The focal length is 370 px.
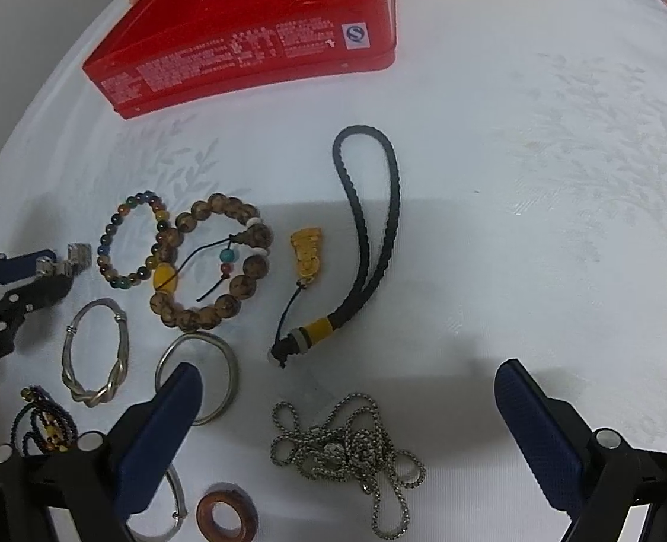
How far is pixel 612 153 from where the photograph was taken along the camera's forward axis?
15.5 cm

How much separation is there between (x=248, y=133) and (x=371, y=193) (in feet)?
0.315

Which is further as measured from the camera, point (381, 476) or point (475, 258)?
point (475, 258)

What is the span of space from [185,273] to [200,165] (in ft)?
0.246

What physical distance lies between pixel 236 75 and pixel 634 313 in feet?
0.919

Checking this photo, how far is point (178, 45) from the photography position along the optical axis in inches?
7.83

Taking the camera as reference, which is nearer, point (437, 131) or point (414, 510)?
point (414, 510)

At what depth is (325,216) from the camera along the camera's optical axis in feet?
0.591

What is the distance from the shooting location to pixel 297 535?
4.93 inches

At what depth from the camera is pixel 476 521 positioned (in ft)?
0.367

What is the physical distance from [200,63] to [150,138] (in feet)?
0.233

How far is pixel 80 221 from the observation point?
0.232 metres

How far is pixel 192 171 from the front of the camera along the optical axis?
21.6cm

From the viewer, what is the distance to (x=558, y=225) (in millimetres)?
149

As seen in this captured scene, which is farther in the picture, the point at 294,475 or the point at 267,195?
the point at 267,195

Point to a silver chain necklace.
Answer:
(348, 455)

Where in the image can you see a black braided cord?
(378,223)

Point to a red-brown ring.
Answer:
(226,516)

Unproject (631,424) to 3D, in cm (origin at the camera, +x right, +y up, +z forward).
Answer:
(12.7, -6.8, 10.7)

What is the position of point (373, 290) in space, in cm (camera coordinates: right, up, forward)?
(1.7, -0.8, 15.7)
